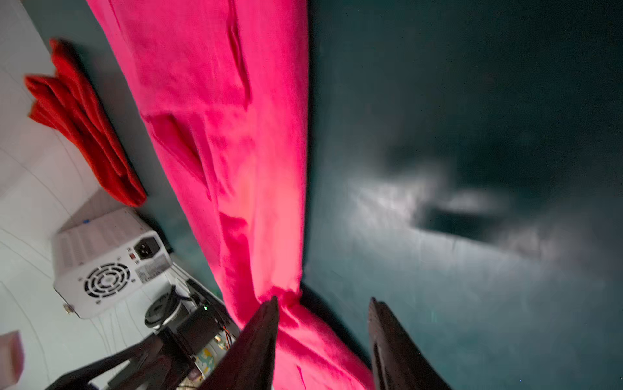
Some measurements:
| closer to camera (the pink t-shirt located at (219,135) vs the spot at (268,110)) | The spot at (268,110) |
| the spot at (516,339) compared to the spot at (285,250), nearer | The spot at (516,339) |
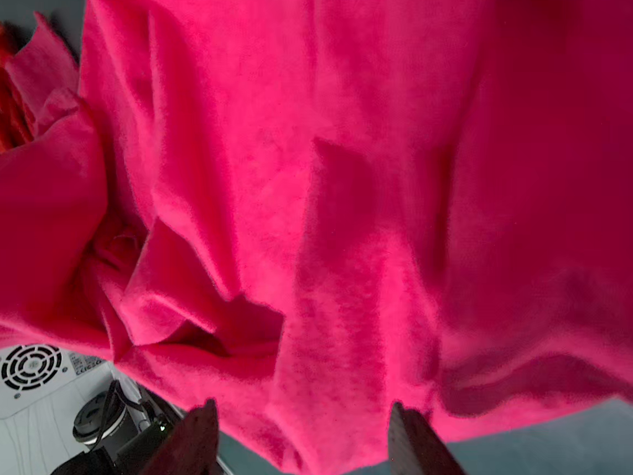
| closer to camera (the white fan-grilled box located at (26,372) vs the spot at (178,130)) | The spot at (178,130) |
| the spot at (52,463) compared to the spot at (457,375), nearer | The spot at (457,375) |
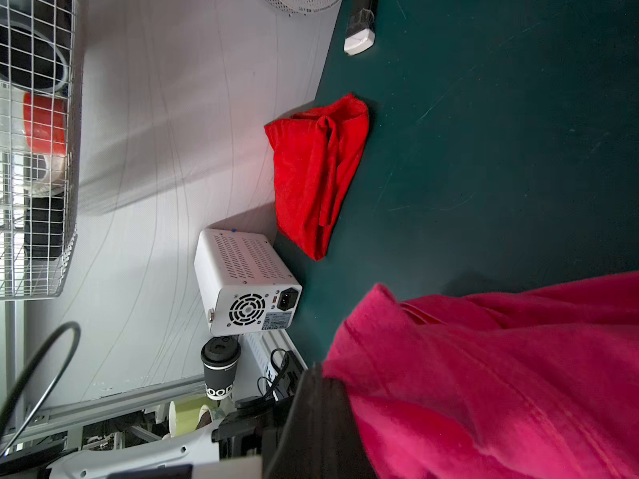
| closer to camera (the spot at (364,258) vs the spot at (549,55)) | The spot at (549,55) |
| the spot at (605,150) compared to the deeper red t-shirt located at (314,174), nearer | The spot at (605,150) |
